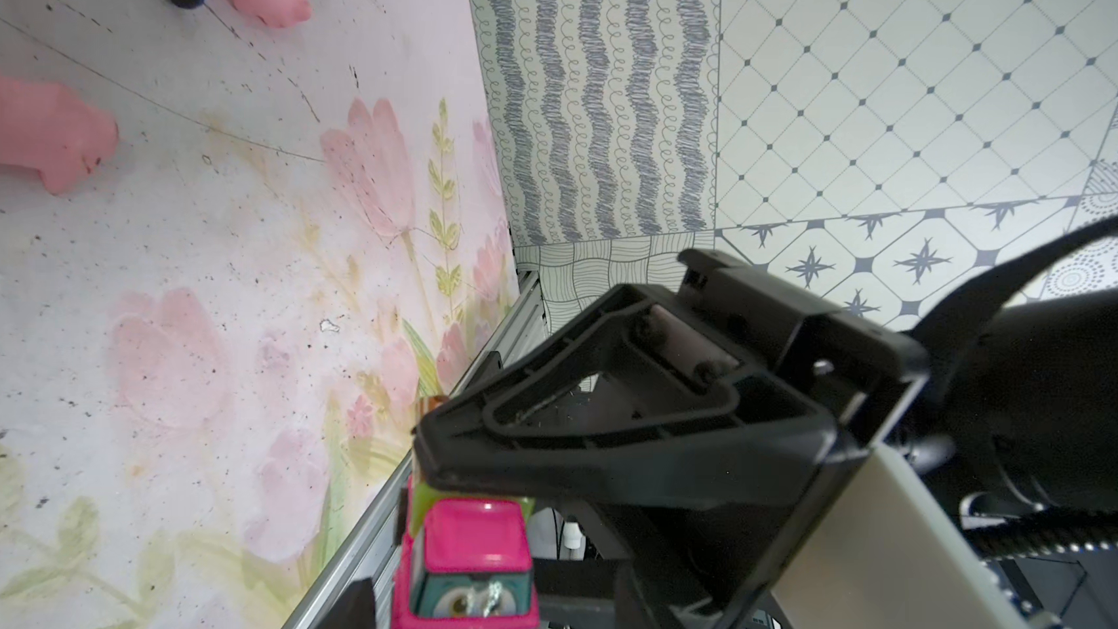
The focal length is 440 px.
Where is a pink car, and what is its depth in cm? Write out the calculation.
Position in the image: (464, 592)
Opposite edges: (394, 587), (536, 595)
Apparent span = √((536 − 394)² + (595 − 587)²) = 142 px
Actual span ≈ 2.7 cm
Depth = focal length × actual span / apparent span = 440 × 2.7 / 142 = 8.4 cm
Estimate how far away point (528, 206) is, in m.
0.68
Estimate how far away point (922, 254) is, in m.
0.53
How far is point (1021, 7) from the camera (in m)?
0.41
